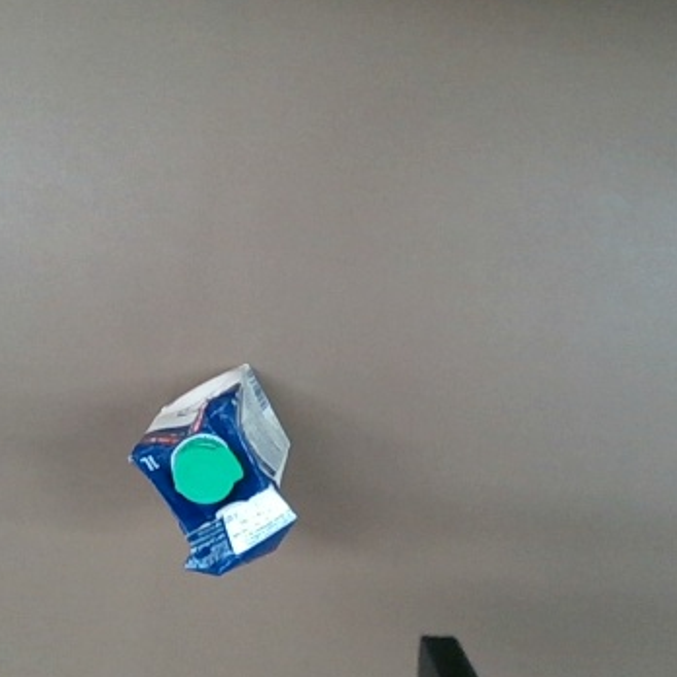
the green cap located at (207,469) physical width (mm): 34
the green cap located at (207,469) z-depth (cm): 37
